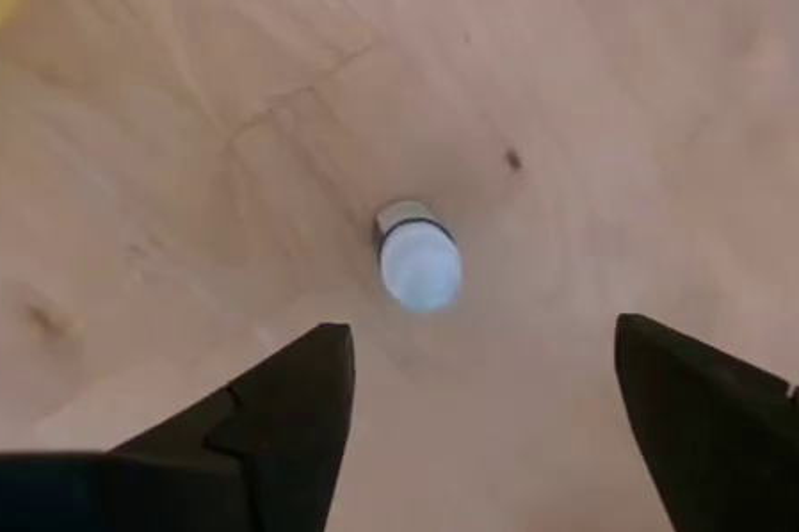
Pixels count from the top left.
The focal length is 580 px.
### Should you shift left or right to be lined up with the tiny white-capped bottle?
Looks like left.

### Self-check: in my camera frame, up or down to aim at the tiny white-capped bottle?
Needs to go up.

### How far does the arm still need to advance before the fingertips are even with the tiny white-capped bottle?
I'd say 1.4 centimetres.

